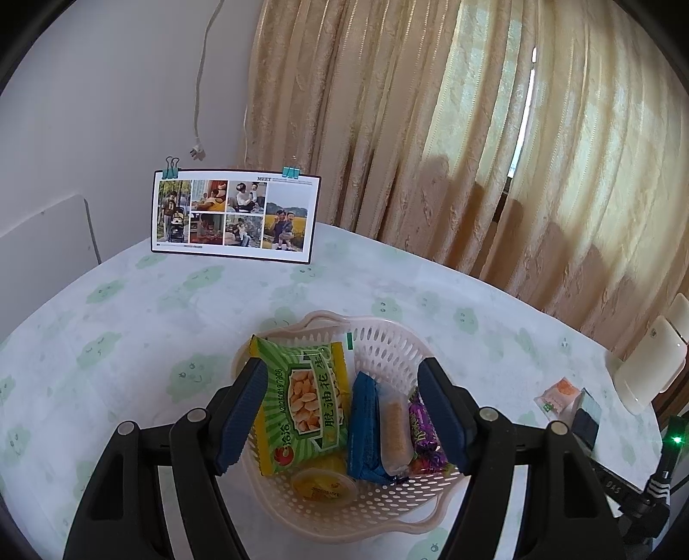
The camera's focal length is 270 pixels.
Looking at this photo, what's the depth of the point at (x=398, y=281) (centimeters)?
The point at (x=398, y=281) sits about 44.1cm away.

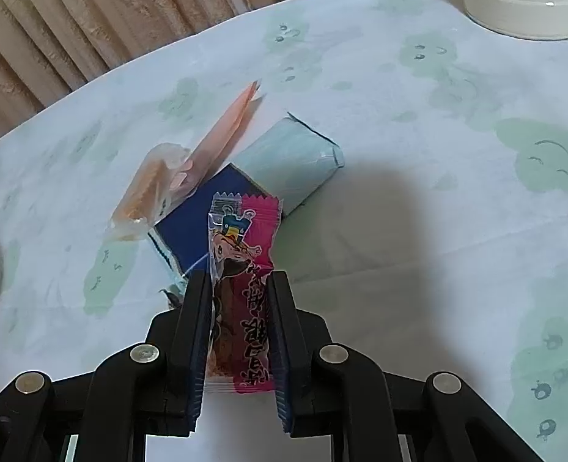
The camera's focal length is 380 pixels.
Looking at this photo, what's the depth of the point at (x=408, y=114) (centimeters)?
The point at (x=408, y=114) sits about 21.3cm away.

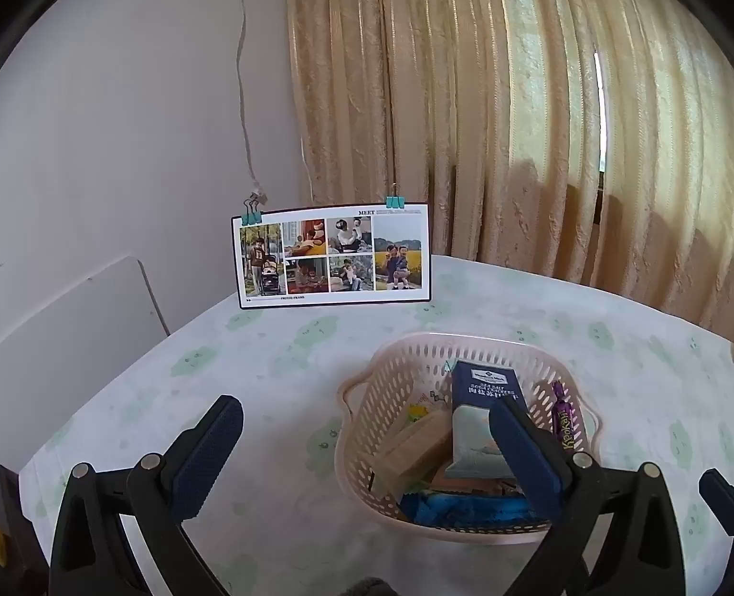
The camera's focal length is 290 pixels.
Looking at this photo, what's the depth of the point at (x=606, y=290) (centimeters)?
The point at (x=606, y=290) sits about 71.3cm away.

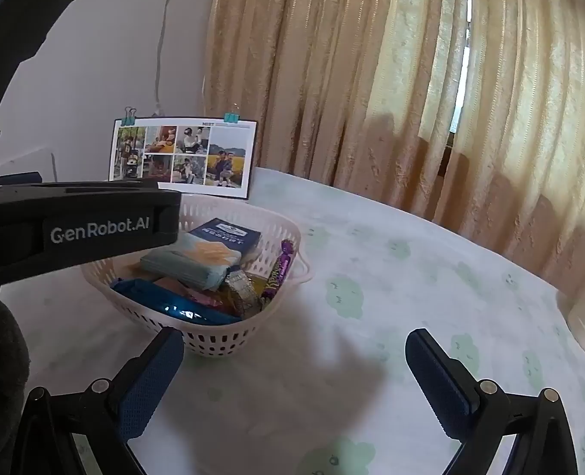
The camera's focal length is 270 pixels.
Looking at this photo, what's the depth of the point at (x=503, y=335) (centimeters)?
The point at (x=503, y=335) sits about 20.3cm away.

